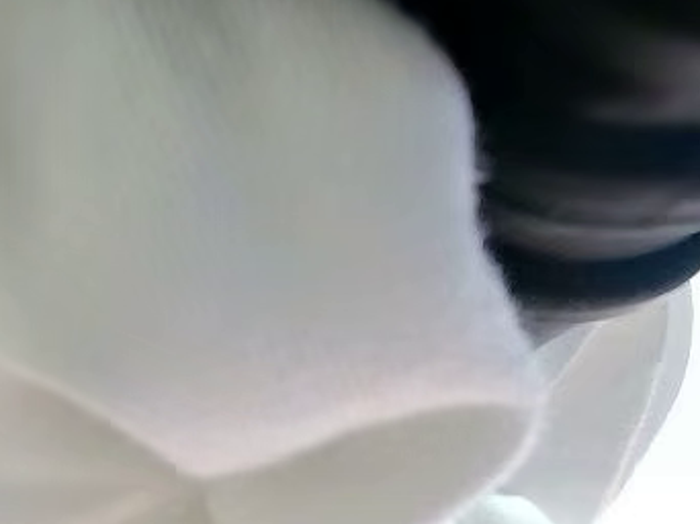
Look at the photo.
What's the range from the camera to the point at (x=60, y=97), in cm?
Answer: 5.1 cm.
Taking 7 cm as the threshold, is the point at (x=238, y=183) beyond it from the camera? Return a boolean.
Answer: False
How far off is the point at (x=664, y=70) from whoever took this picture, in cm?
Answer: 5.4 cm.
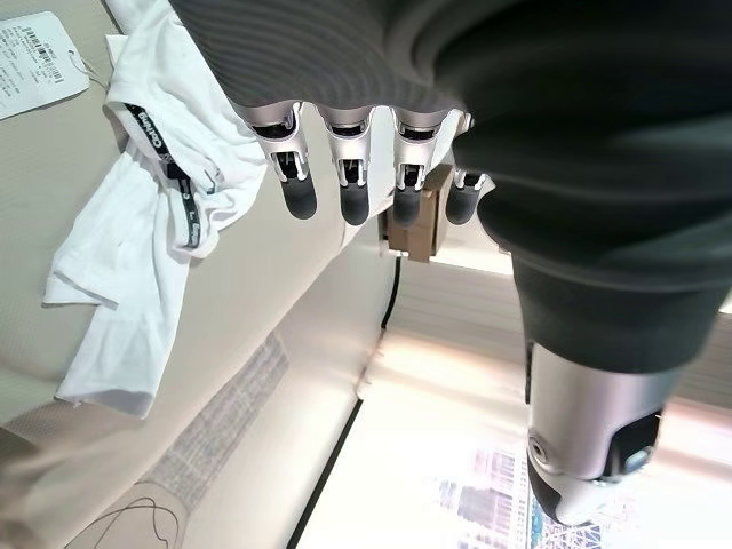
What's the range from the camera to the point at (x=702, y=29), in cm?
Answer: 3.7 cm.
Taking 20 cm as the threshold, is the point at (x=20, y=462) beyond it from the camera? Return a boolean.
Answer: True
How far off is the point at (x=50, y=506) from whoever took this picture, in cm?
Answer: 41.7 cm.
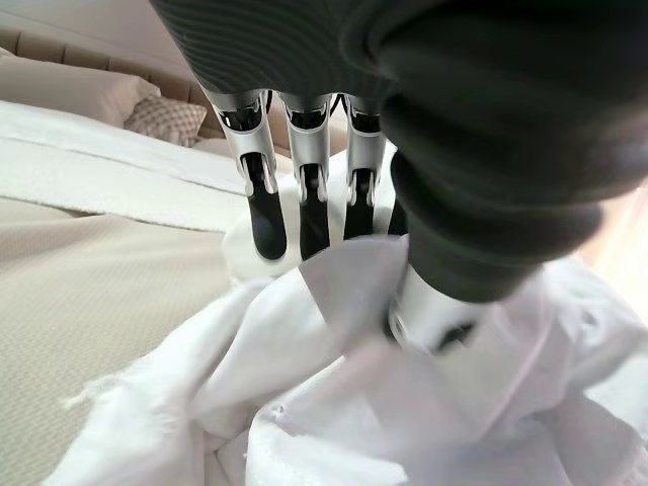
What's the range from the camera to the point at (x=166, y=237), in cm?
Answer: 34.0 cm.
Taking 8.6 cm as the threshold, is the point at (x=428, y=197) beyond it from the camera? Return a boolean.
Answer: False
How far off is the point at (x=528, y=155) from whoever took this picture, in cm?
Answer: 4.6 cm.
